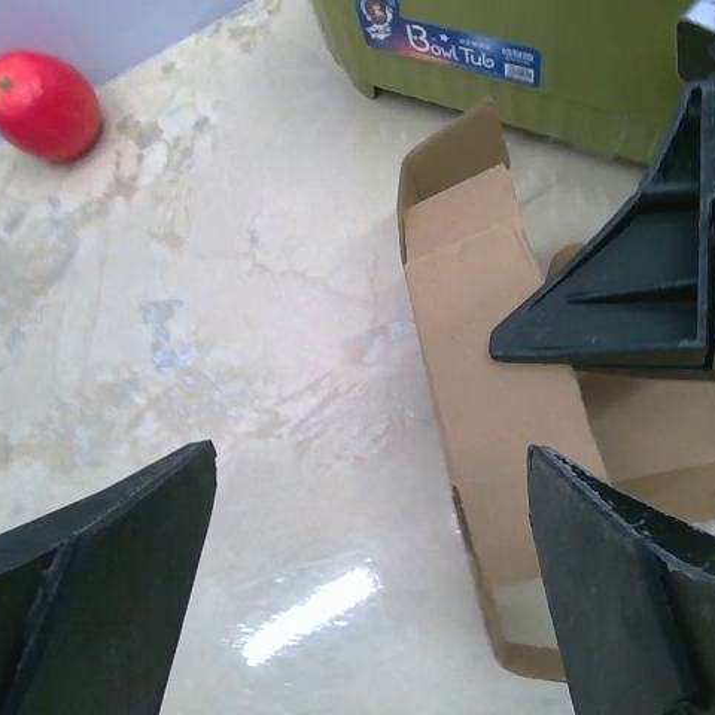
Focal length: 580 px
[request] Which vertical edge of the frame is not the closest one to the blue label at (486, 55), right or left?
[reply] left
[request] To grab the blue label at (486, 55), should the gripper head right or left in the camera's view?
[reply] right
